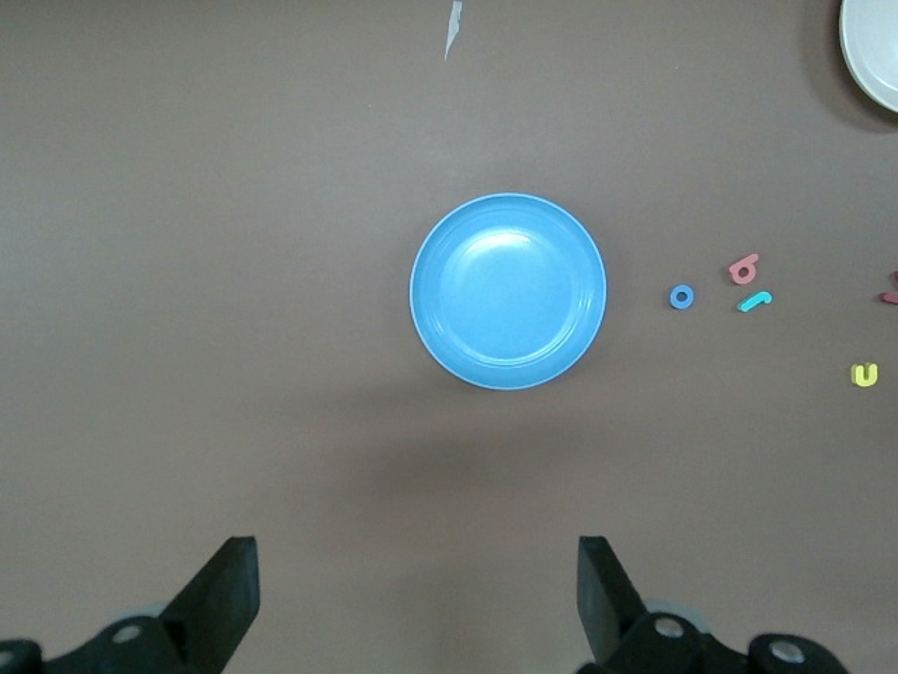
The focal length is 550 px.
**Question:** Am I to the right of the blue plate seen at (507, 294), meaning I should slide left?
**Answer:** no

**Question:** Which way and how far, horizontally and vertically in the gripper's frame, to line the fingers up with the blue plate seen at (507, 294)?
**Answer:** right by 6.5 centimetres / up by 7.7 centimetres

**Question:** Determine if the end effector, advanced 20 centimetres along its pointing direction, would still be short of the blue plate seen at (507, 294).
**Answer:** yes

